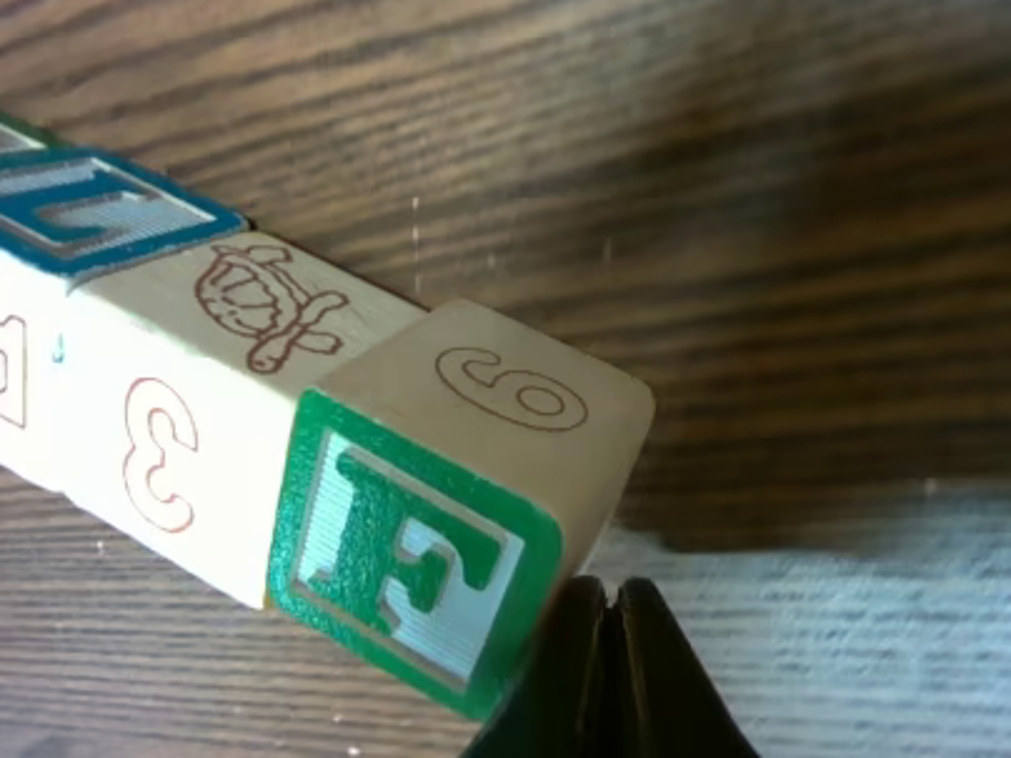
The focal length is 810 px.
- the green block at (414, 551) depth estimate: 80 mm
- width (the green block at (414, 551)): 29 mm
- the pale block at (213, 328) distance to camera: 87 mm
